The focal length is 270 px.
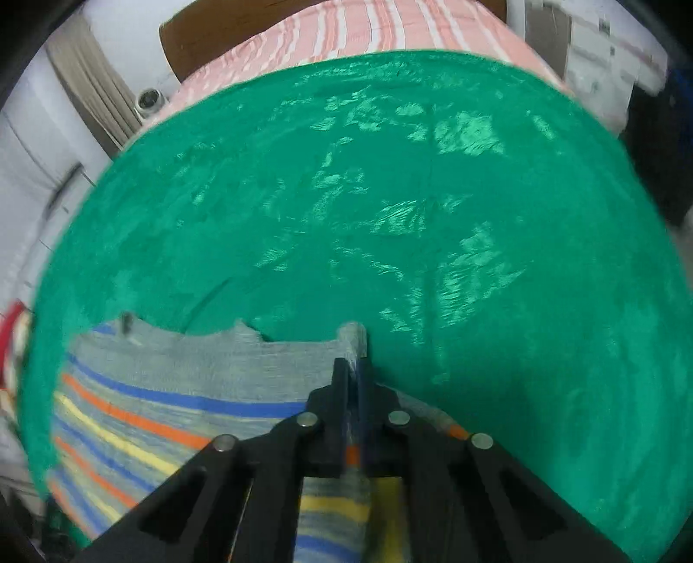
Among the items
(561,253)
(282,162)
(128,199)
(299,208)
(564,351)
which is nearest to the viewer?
(564,351)

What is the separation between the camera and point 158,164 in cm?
37.1

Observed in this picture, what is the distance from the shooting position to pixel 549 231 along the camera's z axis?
14.7 centimetres

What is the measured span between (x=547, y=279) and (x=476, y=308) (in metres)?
0.055

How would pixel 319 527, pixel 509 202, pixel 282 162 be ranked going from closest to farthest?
pixel 319 527
pixel 509 202
pixel 282 162

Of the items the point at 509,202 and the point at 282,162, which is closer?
the point at 509,202

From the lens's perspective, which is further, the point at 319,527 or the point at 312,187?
the point at 312,187

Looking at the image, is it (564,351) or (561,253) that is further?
(561,253)

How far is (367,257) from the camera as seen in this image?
172 mm

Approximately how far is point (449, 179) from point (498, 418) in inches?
6.82

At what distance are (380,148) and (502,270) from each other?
0.163 metres

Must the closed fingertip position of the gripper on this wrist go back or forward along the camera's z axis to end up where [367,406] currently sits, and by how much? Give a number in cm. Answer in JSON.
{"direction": "back", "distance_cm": 3.7}

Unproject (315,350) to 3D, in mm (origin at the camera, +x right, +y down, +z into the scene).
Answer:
(-18, 29, 146)

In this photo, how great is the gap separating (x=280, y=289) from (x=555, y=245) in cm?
19.3

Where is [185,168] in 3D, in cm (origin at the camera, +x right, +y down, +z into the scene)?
(-24.9, -19.8, 31.8)

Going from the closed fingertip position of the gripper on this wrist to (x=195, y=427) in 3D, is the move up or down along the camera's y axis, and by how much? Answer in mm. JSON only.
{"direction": "down", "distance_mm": 46}

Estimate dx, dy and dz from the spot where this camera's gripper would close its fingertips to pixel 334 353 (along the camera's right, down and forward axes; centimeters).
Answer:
(-0.9, -0.7, 1.3)

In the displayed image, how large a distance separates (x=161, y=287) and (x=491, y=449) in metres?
0.273

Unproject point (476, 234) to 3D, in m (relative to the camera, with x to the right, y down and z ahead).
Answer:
(0.085, -0.042, 0.160)

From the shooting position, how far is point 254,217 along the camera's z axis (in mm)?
219

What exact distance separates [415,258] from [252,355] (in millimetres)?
117

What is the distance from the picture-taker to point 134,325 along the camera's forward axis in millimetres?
196

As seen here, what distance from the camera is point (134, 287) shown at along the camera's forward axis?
22.3 cm

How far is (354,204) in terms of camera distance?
0.197 m

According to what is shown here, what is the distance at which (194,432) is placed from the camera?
135 mm

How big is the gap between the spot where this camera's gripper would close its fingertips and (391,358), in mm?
24

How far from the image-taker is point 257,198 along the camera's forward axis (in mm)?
231
